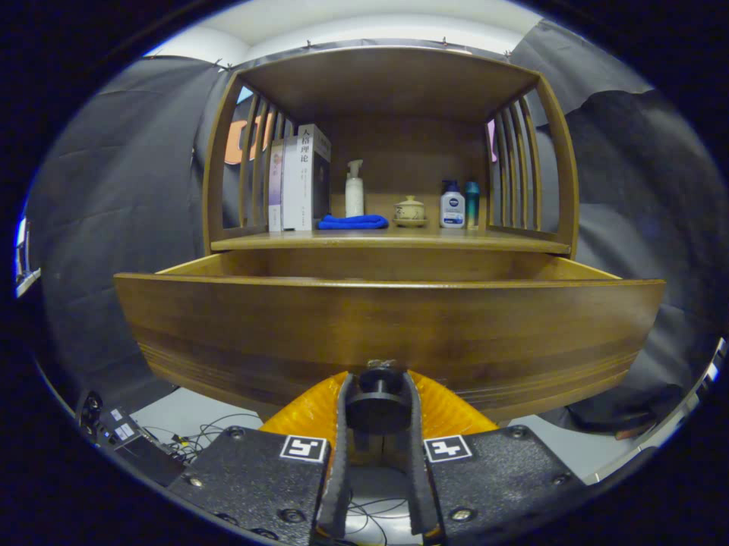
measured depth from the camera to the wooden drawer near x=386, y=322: 139 mm
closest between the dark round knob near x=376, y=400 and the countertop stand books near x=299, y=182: the dark round knob
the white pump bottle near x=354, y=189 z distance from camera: 567 mm
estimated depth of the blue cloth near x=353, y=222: 508 mm
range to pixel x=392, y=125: 565 mm
